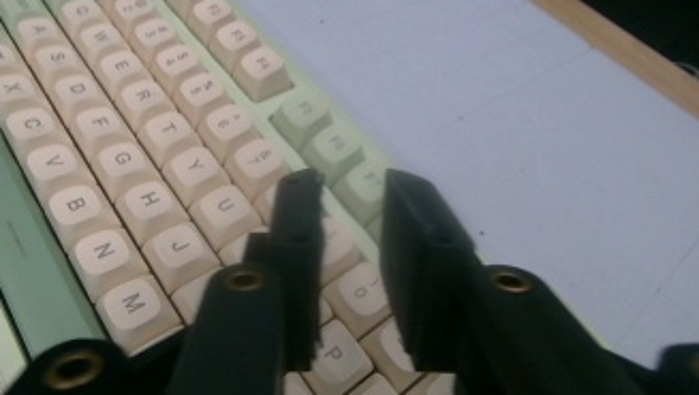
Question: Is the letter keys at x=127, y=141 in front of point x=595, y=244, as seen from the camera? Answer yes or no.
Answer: yes

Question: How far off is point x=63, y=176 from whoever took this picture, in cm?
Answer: Point x=63, y=176 sits about 13.9 centimetres away.

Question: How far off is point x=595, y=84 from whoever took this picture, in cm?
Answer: Roughly 30.7 centimetres.

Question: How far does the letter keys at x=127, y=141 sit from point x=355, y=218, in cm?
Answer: Best guess: 8.2 centimetres.

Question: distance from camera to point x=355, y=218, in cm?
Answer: That's 15.8 centimetres.

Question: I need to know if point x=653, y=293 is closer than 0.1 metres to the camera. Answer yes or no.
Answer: no

